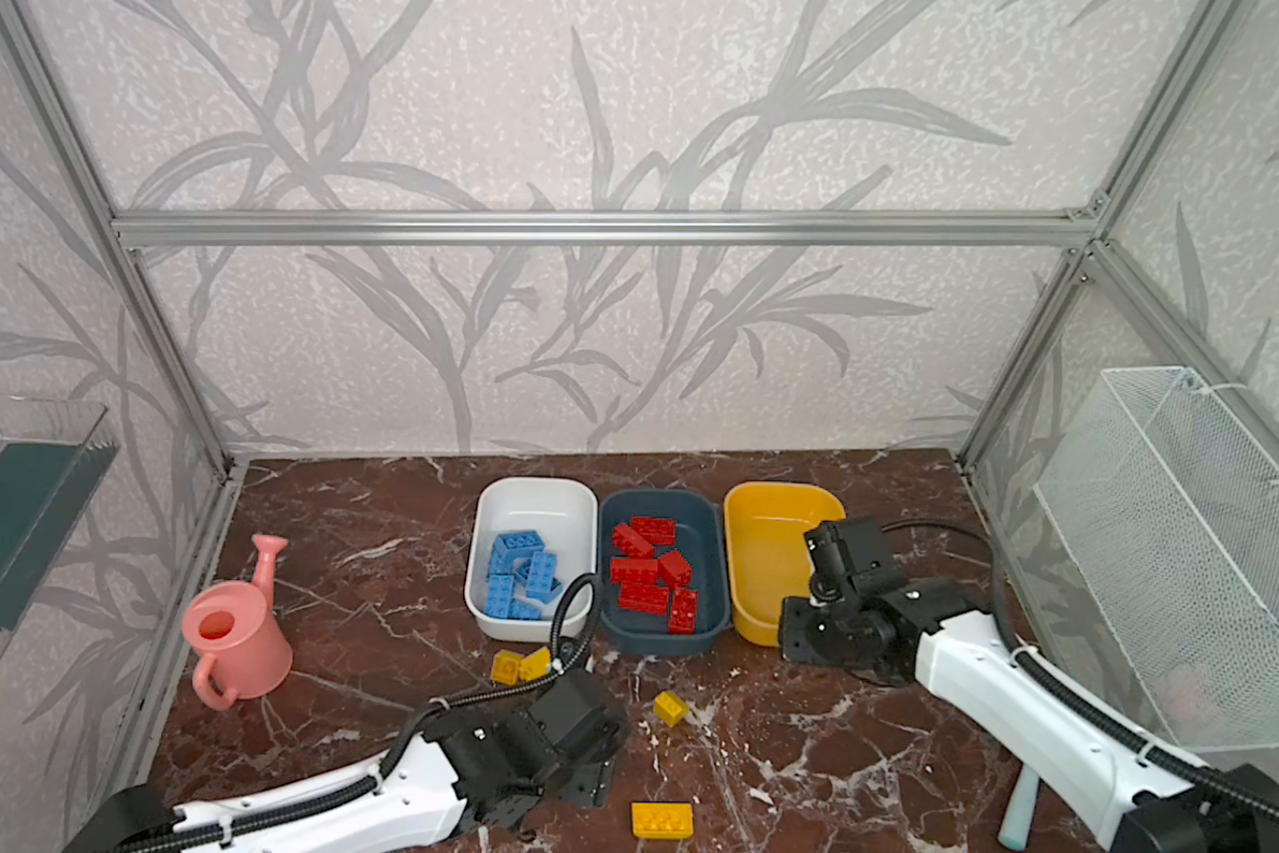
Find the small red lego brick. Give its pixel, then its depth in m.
(674, 568), 1.061 m
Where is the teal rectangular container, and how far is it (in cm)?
(700, 521), 109.1 cm
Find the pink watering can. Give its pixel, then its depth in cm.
(246, 654), 89.1 cm
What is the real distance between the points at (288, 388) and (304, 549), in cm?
24.4
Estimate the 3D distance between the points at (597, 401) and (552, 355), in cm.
10.9
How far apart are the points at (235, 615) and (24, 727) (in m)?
0.23
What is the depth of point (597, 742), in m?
0.63
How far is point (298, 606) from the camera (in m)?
1.06
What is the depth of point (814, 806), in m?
0.89
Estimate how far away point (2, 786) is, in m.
0.80
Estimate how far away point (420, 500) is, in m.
1.19
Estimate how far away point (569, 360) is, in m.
1.14
